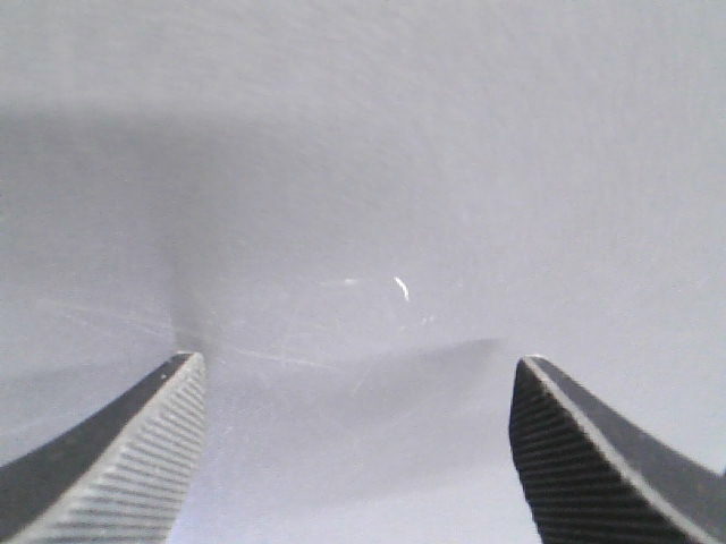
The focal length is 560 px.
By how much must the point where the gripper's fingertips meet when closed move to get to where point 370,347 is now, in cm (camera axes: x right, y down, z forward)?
(0.2, -0.6, 1.8)

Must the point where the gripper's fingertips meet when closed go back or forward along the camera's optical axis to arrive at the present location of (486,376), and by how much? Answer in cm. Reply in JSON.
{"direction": "forward", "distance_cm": 3.7}

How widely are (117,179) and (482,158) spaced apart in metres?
0.070

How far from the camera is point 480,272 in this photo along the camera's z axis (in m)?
0.132

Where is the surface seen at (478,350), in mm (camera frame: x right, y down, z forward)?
(31, 26, 149)

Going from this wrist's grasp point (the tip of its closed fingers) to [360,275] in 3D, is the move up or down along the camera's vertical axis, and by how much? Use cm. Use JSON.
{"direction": "up", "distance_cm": 2.5}

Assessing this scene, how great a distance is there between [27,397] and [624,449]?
116 mm

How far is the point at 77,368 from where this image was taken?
0.120m

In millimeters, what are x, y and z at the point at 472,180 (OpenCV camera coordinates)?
(23, -15, 116)

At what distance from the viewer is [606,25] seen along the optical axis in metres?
0.106

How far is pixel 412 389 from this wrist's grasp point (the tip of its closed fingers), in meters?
0.037

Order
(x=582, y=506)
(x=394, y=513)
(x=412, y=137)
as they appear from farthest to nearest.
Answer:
(x=394, y=513) > (x=412, y=137) > (x=582, y=506)

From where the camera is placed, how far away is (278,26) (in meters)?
0.090

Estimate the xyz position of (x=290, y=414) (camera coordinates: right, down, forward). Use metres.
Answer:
(-0.019, 0.043, 0.148)

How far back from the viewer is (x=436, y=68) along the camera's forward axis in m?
0.102

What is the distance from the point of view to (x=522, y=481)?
0.113 meters

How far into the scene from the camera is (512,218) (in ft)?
0.413

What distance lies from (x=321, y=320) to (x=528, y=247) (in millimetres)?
51

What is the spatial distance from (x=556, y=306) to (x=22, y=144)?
12.3cm

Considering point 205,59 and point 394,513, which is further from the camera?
point 394,513

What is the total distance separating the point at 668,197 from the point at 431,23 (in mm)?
77

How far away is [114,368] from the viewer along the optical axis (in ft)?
0.400

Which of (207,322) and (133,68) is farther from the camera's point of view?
(207,322)

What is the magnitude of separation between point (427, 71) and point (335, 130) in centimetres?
2.0

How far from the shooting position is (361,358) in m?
0.140

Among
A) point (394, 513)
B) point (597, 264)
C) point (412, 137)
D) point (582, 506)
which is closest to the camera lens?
point (582, 506)

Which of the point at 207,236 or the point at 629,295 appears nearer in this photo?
the point at 207,236
